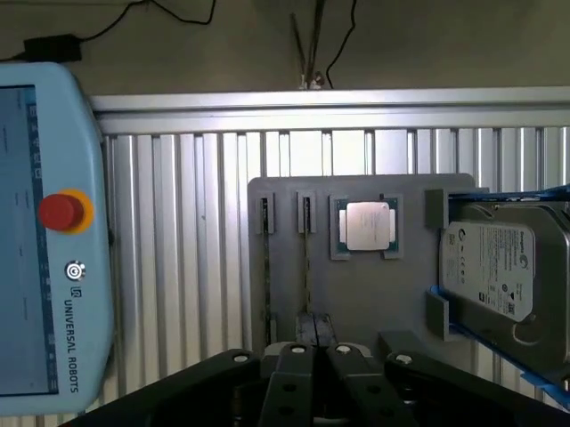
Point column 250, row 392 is 23.2 cm above the table.
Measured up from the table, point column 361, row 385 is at 24.5 cm.
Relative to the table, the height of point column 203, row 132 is 0.0 cm.
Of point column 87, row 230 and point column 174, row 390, point column 87, row 230 is lower.
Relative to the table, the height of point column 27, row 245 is 3.8 cm.
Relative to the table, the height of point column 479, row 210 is 7.7 cm.
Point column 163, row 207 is 0.0 cm above the table.
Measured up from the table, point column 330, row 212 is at 1.9 cm.
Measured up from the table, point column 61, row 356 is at 4.2 cm.
